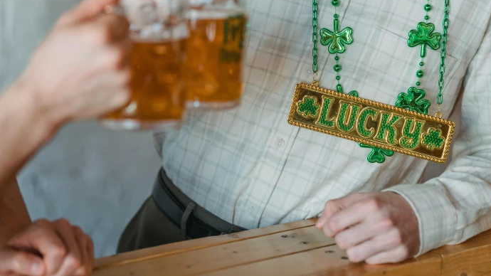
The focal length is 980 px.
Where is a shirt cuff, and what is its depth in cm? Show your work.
Location: (430, 213)
Edge pixels: (414, 184), (445, 244)
Size in the image = sqrt((445 - 414)^2 + (244 - 184)^2) = 68 px
Real size ≈ 8.6 cm
Depth = focal length * real size / size in the image = 980 * 8.6 / 68 = 123.9 cm
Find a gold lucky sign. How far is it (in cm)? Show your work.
Location: (371, 122)
Edge pixels: (292, 102), (449, 144)
Size in the image = sqrt((449 - 292)^2 + (144 - 102)^2) = 163 px
Real size ≈ 22.3 cm
Depth = focal length * real size / size in the image = 980 * 22.3 / 163 = 134.1 cm
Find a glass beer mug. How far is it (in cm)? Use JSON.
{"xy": [151, 40], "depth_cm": 93.8}
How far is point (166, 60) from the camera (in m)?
0.938
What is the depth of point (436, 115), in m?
1.362
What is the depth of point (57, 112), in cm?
93.0
